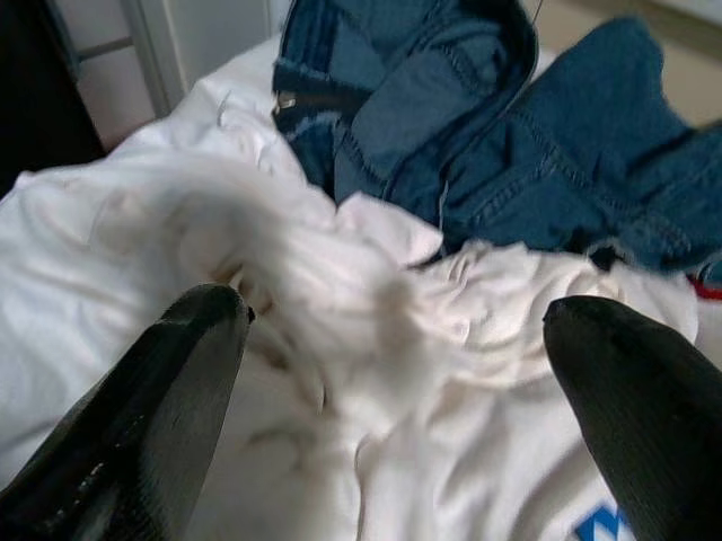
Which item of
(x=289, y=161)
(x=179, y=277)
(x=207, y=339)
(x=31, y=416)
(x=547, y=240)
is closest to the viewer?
(x=207, y=339)

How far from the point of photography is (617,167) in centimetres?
30.5

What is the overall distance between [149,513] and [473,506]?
0.130 meters

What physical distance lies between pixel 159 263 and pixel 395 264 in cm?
10.7

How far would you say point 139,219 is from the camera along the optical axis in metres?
0.177

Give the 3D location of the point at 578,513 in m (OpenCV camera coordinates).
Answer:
(0.076, 0.087, 0.158)

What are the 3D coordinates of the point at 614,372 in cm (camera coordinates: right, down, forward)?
(4.3, 1.8, 7.7)

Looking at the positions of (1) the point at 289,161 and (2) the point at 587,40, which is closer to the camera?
(1) the point at 289,161

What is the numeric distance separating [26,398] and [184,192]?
0.092 m

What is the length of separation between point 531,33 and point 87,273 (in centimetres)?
28.7

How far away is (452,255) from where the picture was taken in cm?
24.7

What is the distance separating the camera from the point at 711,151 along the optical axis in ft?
0.941

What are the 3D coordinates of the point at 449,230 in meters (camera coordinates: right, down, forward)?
(0.049, -0.020, 0.253)

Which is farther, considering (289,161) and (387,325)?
(289,161)

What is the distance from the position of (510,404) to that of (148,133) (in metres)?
0.210

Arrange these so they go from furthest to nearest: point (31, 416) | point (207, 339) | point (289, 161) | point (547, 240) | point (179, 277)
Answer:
point (547, 240), point (289, 161), point (179, 277), point (31, 416), point (207, 339)

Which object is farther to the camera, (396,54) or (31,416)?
(396,54)

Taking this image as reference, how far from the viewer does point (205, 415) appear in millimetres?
80

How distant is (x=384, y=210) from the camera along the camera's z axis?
0.245 m

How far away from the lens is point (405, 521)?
0.502 feet

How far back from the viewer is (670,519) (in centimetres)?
6.5

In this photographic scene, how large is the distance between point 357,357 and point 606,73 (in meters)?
0.275

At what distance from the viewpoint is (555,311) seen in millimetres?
100
